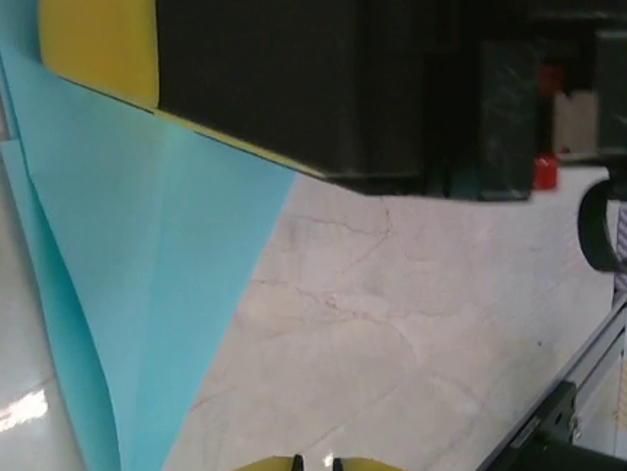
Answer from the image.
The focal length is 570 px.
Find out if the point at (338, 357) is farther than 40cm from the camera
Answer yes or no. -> No
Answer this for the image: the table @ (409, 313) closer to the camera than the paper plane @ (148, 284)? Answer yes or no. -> No
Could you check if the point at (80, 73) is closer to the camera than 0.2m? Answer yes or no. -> Yes
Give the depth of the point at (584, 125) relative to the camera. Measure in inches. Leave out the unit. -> 3.3
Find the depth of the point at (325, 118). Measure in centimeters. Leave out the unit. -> 9.5
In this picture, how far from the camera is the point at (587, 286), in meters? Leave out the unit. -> 0.486
